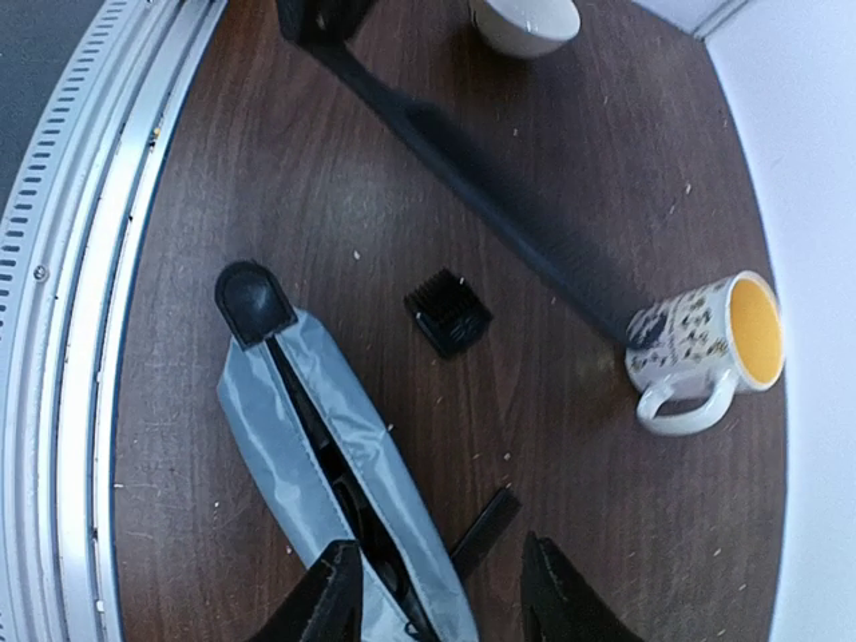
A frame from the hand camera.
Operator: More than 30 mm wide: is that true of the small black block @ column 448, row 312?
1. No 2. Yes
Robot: 2. Yes
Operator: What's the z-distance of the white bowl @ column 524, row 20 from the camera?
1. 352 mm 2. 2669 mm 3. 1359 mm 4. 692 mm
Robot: 1. 352 mm
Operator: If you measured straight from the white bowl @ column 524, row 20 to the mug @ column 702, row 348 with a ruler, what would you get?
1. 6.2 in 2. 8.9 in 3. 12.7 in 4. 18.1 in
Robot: 3. 12.7 in
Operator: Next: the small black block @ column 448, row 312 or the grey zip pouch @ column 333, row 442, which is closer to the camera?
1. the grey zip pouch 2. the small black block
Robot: 1. the grey zip pouch
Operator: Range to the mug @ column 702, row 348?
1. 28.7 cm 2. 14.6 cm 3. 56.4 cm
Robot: 1. 28.7 cm
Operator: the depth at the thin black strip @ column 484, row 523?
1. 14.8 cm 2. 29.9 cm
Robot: 2. 29.9 cm
